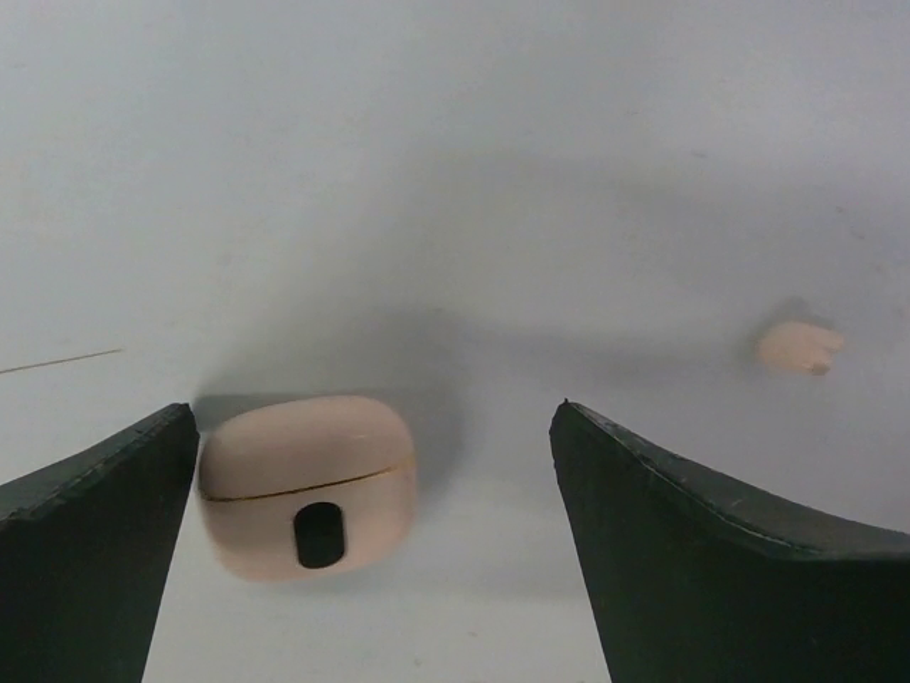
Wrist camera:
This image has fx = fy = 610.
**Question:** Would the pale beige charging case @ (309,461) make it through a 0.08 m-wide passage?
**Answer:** yes

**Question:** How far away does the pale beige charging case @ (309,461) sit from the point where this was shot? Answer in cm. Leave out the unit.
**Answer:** 13.9

